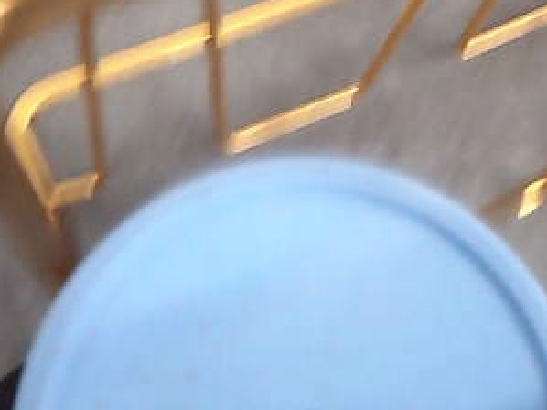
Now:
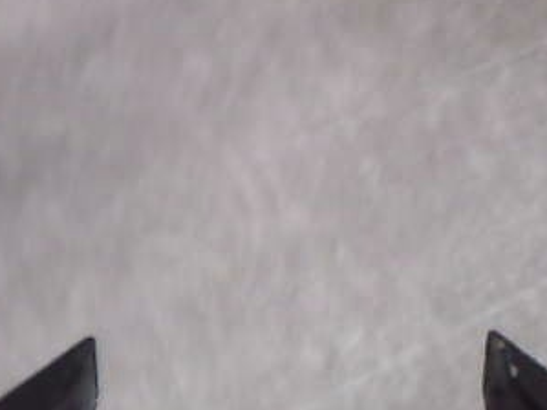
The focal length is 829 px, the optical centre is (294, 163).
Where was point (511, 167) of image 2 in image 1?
out of view
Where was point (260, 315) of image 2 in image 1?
out of view
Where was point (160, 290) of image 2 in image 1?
out of view
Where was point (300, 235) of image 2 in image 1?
out of view
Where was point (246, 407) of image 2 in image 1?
out of view
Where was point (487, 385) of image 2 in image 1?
on the gripper
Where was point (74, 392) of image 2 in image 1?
on the gripper
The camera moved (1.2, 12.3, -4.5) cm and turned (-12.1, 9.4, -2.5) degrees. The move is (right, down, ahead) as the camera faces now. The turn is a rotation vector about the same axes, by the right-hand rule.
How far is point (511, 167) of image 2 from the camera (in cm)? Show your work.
Same point in image 1: out of view, so can't triangulate
Depth by eye ≈ 30.4 cm
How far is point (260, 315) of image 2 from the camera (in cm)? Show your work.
Same point in image 1: out of view, so can't triangulate
Depth by eye ≈ 27.1 cm
